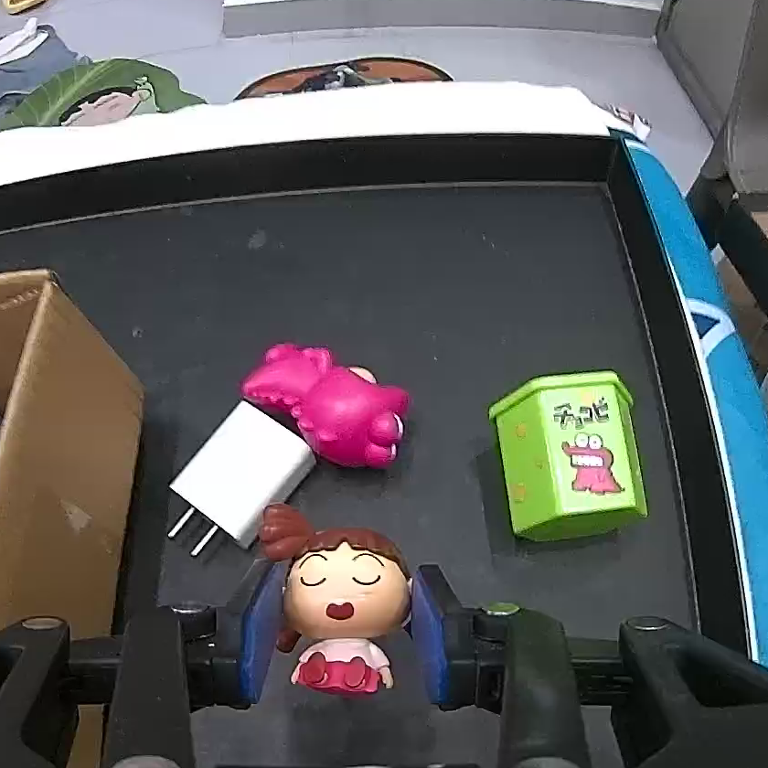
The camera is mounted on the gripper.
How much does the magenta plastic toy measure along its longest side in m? 0.066
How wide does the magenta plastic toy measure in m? 0.034
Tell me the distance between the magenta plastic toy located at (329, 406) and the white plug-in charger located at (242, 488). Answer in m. 0.046
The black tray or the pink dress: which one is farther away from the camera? black tray
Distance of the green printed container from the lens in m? 0.225
